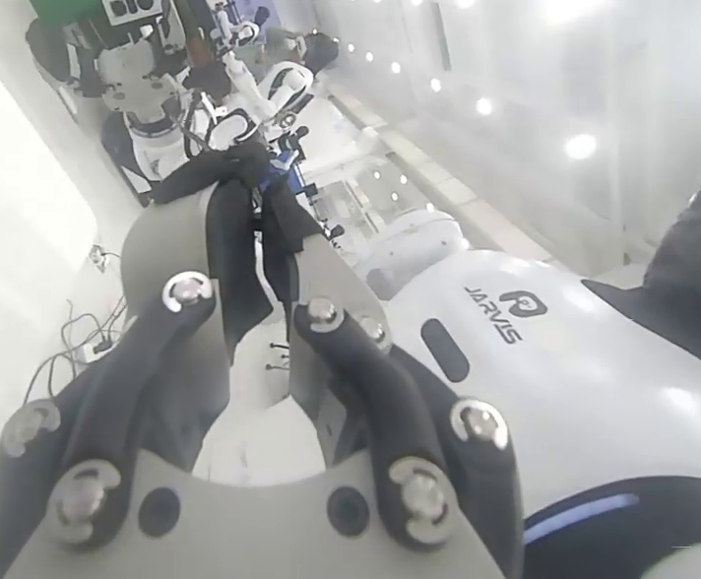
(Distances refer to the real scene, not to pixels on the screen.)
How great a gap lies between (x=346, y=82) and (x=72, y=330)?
675.6 cm

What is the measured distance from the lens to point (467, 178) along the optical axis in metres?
6.606

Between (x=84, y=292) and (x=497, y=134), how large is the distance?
5573 mm

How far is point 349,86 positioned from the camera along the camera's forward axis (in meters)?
7.185

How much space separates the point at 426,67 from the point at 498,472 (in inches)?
287.11

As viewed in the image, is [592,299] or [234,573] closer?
[234,573]

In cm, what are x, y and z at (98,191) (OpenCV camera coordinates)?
(-138.2, -53.1, 214.2)

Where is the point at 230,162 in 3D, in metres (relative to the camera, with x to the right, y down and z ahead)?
(-0.034, -0.036, 0.114)

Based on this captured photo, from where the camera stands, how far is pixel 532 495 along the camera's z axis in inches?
14.46

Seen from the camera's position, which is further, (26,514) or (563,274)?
(563,274)

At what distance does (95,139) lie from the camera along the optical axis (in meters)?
2.255

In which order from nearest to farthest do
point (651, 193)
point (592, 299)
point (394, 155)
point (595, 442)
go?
point (595, 442)
point (592, 299)
point (651, 193)
point (394, 155)

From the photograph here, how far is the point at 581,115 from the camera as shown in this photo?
4762 millimetres

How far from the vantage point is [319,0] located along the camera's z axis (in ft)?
21.385

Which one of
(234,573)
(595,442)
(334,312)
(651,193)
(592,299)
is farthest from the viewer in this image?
(651,193)

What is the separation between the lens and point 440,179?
21.952 ft

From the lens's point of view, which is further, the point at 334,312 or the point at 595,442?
the point at 595,442

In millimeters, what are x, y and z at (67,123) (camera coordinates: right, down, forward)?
(-1516, -878, 1991)

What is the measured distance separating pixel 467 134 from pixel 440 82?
877 millimetres

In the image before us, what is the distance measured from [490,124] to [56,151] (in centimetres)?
549.5

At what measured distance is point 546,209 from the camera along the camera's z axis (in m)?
5.841

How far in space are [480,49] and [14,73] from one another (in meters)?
5.353

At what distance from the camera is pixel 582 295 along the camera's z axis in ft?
1.460
